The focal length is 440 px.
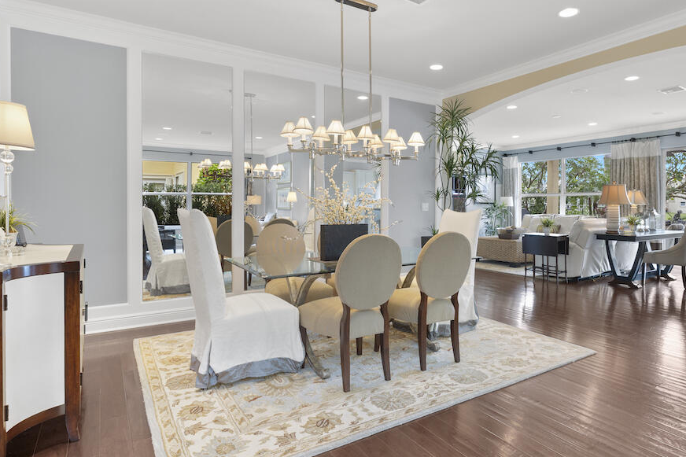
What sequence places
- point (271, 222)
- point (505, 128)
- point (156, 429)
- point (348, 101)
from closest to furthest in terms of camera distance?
point (156, 429), point (271, 222), point (348, 101), point (505, 128)

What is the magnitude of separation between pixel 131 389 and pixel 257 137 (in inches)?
112

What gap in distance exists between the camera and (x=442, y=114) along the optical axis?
614cm

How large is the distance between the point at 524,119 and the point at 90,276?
707 cm

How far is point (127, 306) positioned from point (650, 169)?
9.17m

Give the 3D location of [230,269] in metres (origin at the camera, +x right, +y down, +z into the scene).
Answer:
(-1.15, 0.42, 4.91)

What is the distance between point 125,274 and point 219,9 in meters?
2.58

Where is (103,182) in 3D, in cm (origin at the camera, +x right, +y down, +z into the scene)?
(-218, -44, 439)

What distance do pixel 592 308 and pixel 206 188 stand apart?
14.3 feet

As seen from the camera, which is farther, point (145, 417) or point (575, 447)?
point (145, 417)

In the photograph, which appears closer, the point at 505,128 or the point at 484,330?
the point at 484,330

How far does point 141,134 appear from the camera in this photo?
448 centimetres

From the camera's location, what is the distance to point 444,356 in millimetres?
3279

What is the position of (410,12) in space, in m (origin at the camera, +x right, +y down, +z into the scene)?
(0.60, -1.88, 3.72)

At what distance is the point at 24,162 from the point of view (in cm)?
413

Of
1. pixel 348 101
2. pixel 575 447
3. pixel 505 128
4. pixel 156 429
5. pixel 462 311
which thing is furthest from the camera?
pixel 505 128

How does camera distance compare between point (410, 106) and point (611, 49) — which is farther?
point (410, 106)

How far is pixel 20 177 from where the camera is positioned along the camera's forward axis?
4.12m

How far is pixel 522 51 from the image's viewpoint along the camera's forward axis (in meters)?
4.52

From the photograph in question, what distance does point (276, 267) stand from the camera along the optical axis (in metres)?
3.54

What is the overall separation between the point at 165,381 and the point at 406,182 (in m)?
3.96

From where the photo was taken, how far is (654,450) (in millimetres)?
1934

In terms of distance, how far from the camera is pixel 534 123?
814 cm
